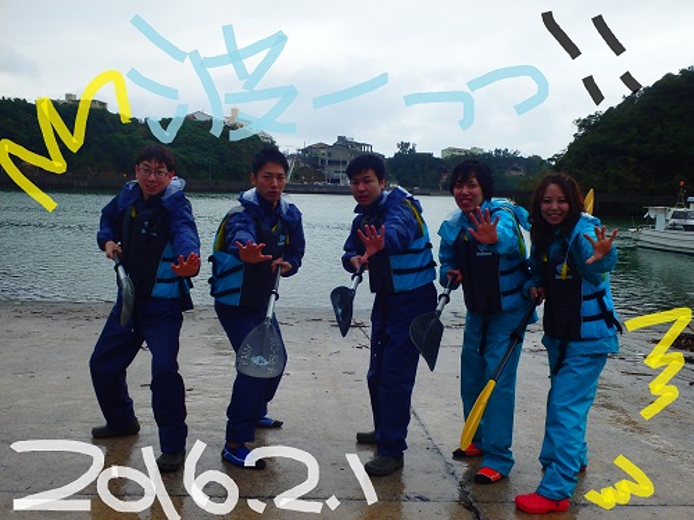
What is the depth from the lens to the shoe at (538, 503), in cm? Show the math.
Opposite edges: (514, 503), (570, 503)
Actual span across the view ≈ 25.9 cm
Span in pixels = 570 - 514 = 56 px
Focal length ≈ 680 px
Depth = focal length × actual span / span in pixels = 680 × 25.9 / 56 = 314.5 cm
